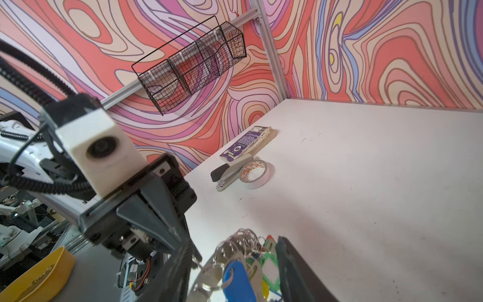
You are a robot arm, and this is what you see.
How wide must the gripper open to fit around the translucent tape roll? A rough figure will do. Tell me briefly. Best guess: 3 inches.
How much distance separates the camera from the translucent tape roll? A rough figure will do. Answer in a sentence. It's 20 inches away.
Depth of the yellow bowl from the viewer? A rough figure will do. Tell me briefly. Estimated at 22 inches.
